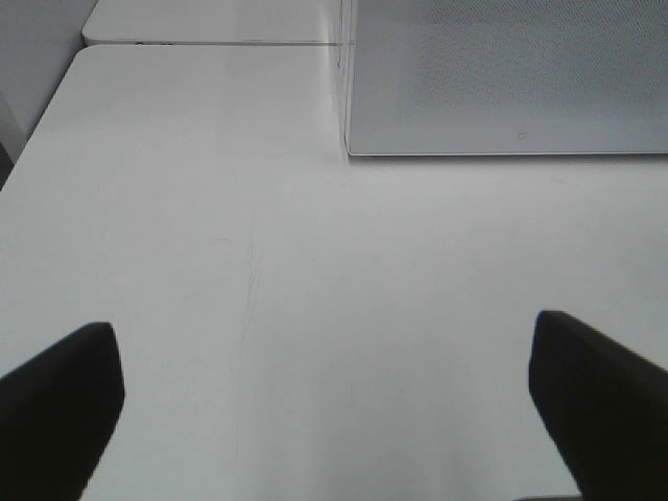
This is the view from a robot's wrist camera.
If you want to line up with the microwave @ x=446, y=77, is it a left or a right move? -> right
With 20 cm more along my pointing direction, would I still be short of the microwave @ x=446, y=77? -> Yep
